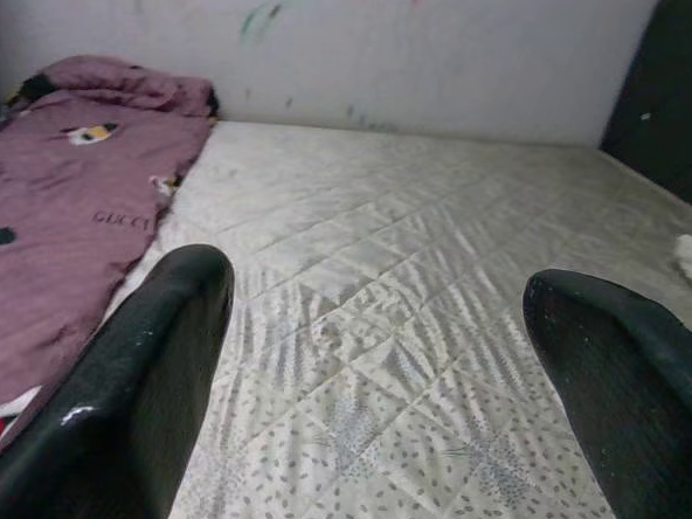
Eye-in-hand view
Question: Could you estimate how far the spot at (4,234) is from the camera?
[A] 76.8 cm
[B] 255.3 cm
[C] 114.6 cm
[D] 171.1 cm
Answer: A

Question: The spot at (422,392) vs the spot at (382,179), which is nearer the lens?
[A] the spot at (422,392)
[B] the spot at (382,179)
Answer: A

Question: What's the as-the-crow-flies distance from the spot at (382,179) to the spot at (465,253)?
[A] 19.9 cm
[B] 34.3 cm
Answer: B

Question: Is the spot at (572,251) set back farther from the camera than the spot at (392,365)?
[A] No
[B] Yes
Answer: B

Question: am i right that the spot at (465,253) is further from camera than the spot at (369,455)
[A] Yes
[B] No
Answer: A

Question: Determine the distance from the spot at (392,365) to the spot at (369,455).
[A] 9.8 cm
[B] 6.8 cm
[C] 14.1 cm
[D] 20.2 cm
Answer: C

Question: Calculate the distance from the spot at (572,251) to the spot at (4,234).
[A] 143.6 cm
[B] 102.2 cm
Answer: B

